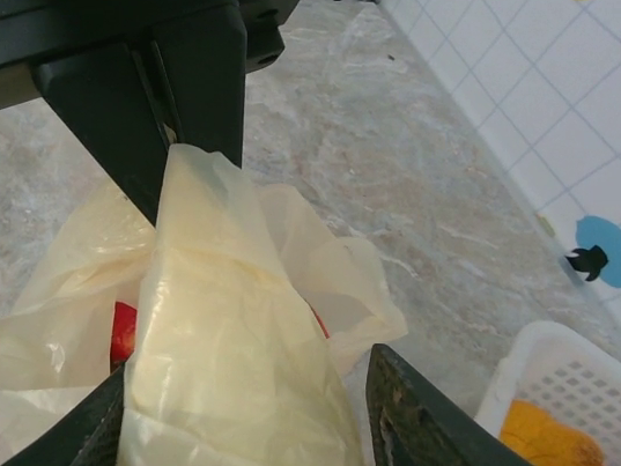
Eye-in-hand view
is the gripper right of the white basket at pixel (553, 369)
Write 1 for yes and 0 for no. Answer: 0
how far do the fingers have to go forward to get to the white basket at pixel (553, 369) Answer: Roughly 20.0 cm
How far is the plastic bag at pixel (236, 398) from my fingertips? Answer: Roughly 1.4 cm
